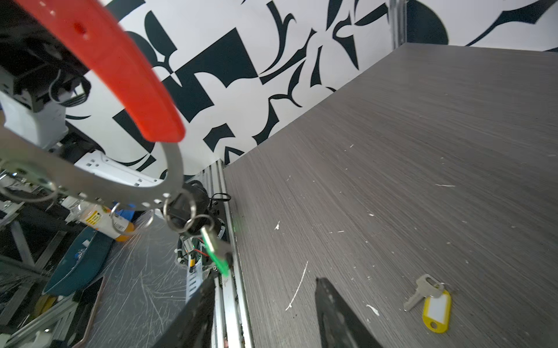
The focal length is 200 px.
If you ran np.flipud on the photo, which side would the yellow key tag at <436, 307> appear on, right or left?
Right
If the photo were rotated a quarter turn clockwise, would the yellow key tag at <436, 307> end up nearer the top or bottom?
Bottom
